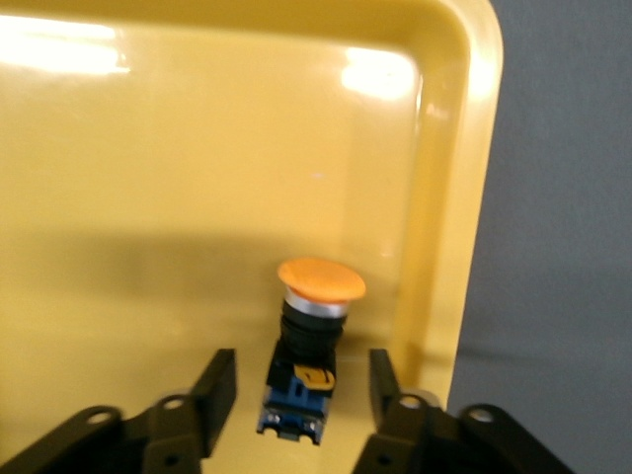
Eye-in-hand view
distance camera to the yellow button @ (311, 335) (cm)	16
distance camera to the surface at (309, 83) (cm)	17
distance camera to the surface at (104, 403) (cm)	20
